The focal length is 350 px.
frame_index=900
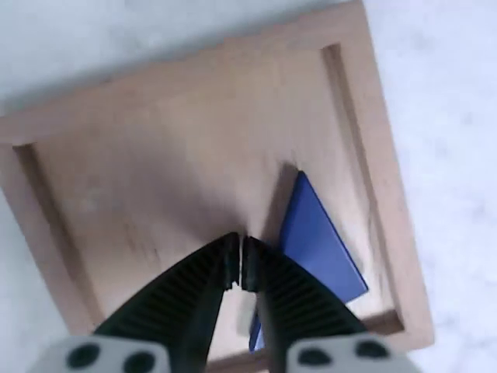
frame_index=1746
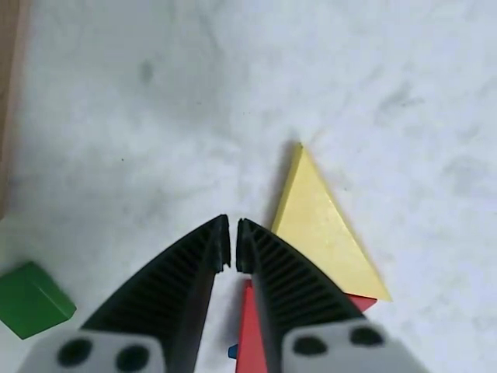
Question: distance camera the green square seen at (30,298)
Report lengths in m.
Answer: 0.175 meters

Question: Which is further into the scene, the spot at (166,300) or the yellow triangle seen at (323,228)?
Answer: The yellow triangle seen at (323,228)

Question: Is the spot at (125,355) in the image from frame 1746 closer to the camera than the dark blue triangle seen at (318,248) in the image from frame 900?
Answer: Yep

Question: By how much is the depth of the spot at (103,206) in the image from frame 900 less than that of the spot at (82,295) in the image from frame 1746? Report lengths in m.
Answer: 0.056 meters

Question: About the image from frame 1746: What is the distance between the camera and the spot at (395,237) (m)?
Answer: 0.166 meters

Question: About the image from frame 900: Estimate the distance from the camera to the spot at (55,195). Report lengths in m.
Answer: 0.122 meters

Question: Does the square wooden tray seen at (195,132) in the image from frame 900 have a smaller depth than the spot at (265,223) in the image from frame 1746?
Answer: Yep

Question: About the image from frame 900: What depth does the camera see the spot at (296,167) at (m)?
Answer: 0.126 meters

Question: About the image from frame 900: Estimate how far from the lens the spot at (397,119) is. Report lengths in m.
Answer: 0.123 meters

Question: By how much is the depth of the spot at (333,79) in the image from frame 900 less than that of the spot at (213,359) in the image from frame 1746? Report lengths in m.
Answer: 0.081 meters

